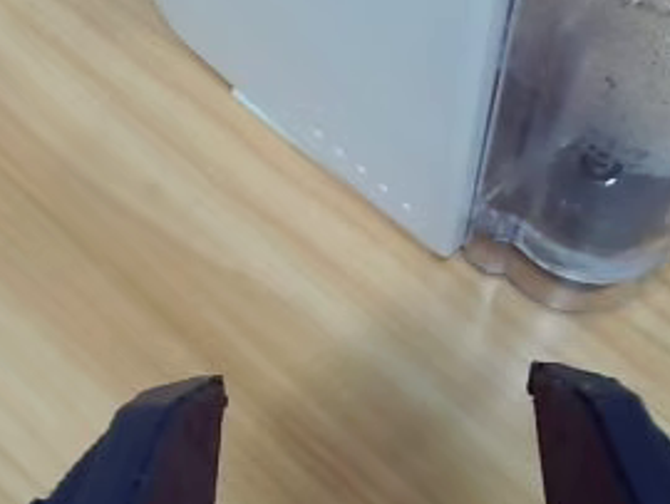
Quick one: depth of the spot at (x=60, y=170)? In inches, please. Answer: 13.2 in
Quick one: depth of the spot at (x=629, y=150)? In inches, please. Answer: 8.1 in
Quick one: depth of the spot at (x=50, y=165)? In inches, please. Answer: 13.2 in
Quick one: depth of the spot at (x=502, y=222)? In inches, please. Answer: 10.6 in
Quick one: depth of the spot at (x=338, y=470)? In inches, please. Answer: 10.4 in
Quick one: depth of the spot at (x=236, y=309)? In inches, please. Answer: 11.8 in
